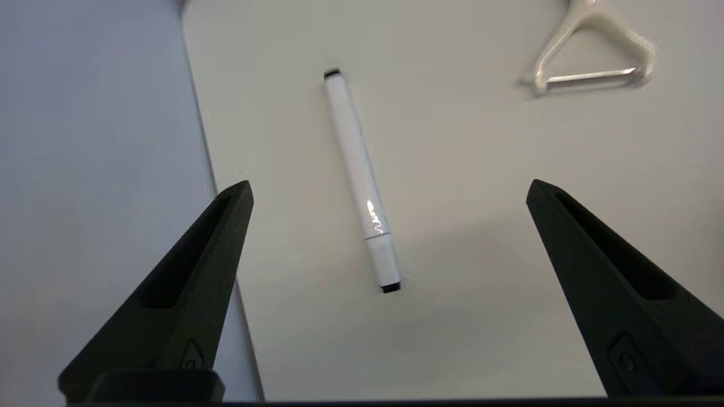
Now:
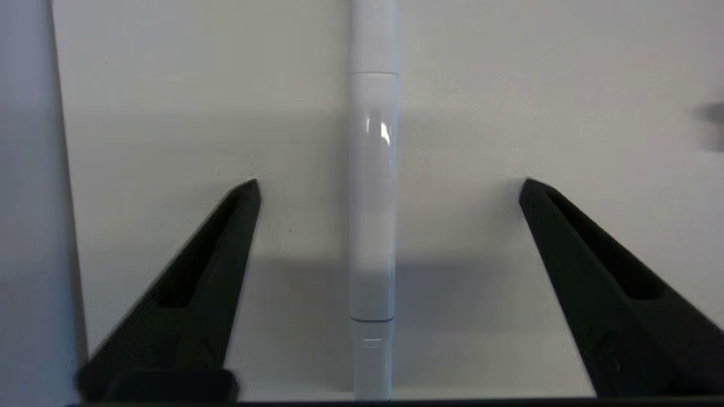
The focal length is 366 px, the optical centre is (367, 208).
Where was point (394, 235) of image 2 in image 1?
[383, 197]
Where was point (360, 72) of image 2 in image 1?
[345, 125]
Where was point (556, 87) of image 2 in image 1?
[443, 99]
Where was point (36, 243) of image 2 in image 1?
hidden
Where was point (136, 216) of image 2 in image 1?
[257, 226]
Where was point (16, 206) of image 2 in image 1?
hidden
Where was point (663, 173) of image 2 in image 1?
[517, 122]
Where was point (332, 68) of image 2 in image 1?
[332, 127]
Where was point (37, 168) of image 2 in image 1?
hidden
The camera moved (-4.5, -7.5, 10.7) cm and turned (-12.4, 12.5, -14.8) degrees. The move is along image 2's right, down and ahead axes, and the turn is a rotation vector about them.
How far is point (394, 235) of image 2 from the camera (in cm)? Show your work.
In image 1: (383, 197)
Lens distortion: small
Without the rotation = (383, 197) rotated by (12.4, -12.5, 14.8) degrees = (315, 110)
Disparity in y = 110 - 235 = -125 px
Pixels from centre = 110 - 208 = -98 px
Depth = (focal length * move down - pixels from centre * move ahead) / disparity = (366 * (-7.5) - (-98) * 10.7) / (-125) = (-2745 - (-1048.6)) / (-125) = -1696.4 / (-125) = 13.6 cm
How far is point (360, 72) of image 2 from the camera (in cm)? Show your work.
In image 1: (345, 125)
Lens distortion: small
Without the rotation = (345, 125) rotated by (12.4, -12.5, 14.8) degrees = (294, 18)
Disparity in x = 294 - 360 = -66 px
Pixels from centre = 294 - 367 = -73 px
Depth = (focal length * move right - pixels from centre * move ahead) / disparity = (366 * (-4.5) - (-73) * 10.7) / (-66) = (-1647 - (-781.1)) / (-66) = -865.9 / (-66) = 13.1 cm
